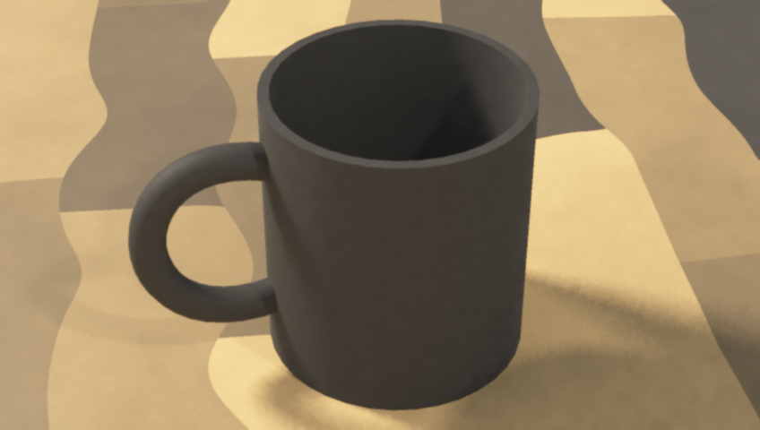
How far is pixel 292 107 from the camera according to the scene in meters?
0.393

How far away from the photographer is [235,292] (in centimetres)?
38.9

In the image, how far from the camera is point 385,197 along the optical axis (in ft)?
1.134

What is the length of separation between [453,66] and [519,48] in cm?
14.8

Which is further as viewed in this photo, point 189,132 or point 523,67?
point 189,132

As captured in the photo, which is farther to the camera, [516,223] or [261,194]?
[261,194]

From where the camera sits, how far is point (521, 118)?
14.08 inches

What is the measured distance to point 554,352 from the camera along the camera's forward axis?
40.6 centimetres

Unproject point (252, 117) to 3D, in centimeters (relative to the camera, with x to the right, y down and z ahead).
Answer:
(-4.4, -3.4, 50.3)

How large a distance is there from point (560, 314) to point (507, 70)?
0.078m

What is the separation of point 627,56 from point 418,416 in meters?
0.205

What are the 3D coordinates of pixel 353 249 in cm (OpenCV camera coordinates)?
(-0.7, 0.9, 35.7)

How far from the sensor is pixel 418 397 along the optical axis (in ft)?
1.263

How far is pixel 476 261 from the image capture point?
364mm

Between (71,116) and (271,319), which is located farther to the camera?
(71,116)

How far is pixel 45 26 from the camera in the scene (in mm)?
555

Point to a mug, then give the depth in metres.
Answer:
(372,235), 0.353 metres

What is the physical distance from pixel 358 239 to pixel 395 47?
70mm
